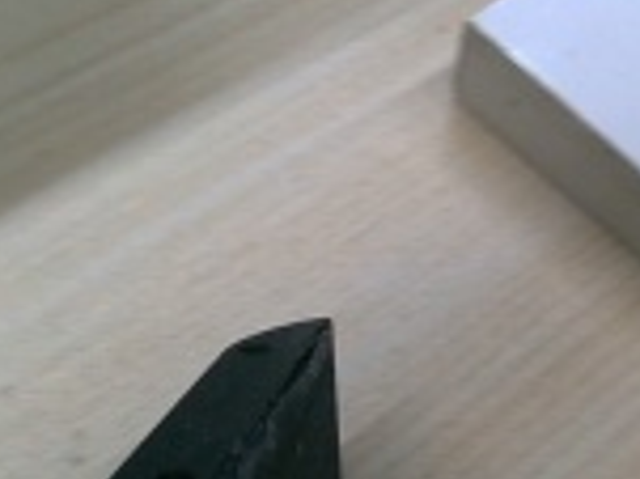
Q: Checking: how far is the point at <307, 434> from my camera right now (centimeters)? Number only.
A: 8.4
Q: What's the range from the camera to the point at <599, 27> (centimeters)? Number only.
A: 10.8
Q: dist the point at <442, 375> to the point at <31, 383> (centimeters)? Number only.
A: 4.7
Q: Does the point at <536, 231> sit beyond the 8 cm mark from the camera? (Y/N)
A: Y
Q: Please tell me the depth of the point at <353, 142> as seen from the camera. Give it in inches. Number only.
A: 5.1
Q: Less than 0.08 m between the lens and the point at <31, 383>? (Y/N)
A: N
